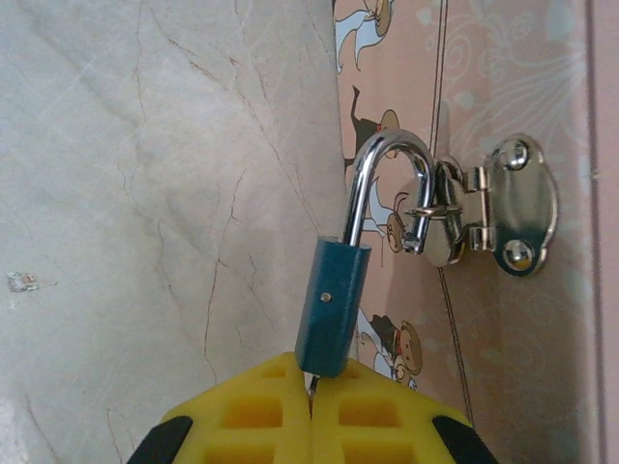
Q: camera to the key seen at column 311, row 384 distance pls
A) 76mm B) 119mm C) 49mm
A: A
Q: What is the depth value of the pink tin seen at column 542, row 338?
A) 39mm B) 58mm
A: B
Q: Guess how far the hasp seen at column 516, row 217 is from the lens.
A) 123mm B) 60mm
A: B
Q: State how much farther from the camera the spot at pixel column 223, row 206 is than the spot at pixel column 443, row 42.
A) 42mm B) 25mm
A: A
Q: Give the 3D distance separating the hasp seen at column 516, row 217 and the pink tin seen at column 542, row 338.
A: 19mm.
Q: Checking: how far is the padlock seen at column 332, row 309 from my camera right now?
A) 98mm B) 69mm
A: B
Q: Along the viewing direction, how far away is the spot at pixel column 514, row 218?
A) 60mm B) 85mm C) 120mm
A: A
